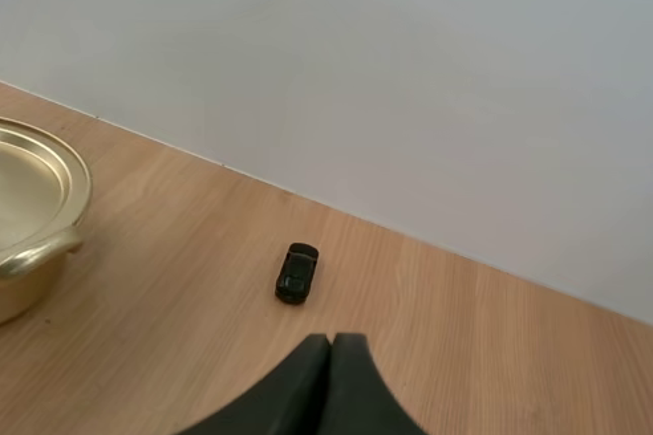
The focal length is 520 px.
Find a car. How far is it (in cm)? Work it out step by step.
Pixel: (299, 272)
Edge pixels: (281, 269), (313, 278)
Apparent span = √((313 - 281)² + (278 - 269)²) = 33 px
Real span ≈ 2.7 cm
Distance = focal length × real span / apparent span = 520 × 2.7 / 33 = 42.5 cm
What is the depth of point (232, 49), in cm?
46.0
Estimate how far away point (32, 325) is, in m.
0.340
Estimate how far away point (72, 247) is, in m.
0.296
